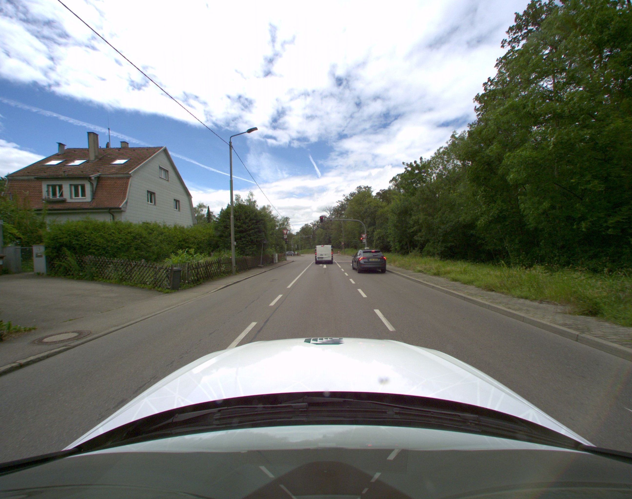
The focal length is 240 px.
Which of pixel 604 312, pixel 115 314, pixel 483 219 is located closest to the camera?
pixel 604 312

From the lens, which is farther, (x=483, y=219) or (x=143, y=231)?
(x=483, y=219)

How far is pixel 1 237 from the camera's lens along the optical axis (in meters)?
10.8

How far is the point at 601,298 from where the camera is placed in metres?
4.59

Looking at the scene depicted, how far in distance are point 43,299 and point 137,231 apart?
621 centimetres

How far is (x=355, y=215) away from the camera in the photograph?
165 ft

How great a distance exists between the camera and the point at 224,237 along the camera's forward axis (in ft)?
63.3

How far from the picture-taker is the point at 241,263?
16.8 meters

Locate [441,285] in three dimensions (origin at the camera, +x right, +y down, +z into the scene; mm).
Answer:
(4568, 1375, 8901)

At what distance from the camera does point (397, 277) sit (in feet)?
40.7

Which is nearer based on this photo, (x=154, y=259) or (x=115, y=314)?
(x=115, y=314)

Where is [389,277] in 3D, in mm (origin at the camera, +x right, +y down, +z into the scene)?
(3694, 1545, 12710)

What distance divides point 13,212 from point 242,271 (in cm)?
1268

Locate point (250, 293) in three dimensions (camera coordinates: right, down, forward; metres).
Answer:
(-2.64, 1.68, 8.90)

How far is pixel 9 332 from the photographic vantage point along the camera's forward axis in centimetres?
449

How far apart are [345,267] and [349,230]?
4146cm

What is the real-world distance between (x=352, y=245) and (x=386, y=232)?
2328 cm

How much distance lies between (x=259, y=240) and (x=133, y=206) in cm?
1111

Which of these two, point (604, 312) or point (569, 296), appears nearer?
point (604, 312)

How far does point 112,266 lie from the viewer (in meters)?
10.7

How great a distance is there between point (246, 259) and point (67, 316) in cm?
1196

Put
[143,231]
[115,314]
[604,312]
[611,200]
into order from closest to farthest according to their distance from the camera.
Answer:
[604,312] → [115,314] → [611,200] → [143,231]

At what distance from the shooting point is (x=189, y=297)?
8684 millimetres
